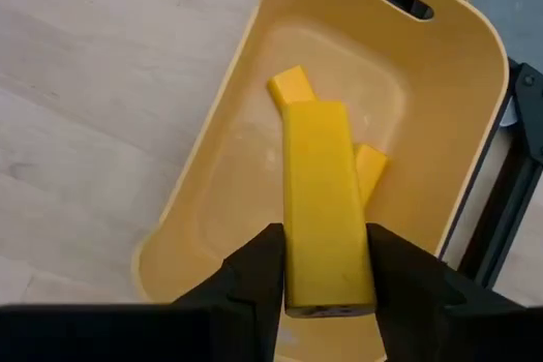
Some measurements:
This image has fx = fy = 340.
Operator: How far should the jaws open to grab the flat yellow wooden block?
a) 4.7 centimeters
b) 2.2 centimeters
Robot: b
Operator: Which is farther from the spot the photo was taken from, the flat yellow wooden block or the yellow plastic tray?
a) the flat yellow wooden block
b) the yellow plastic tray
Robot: b
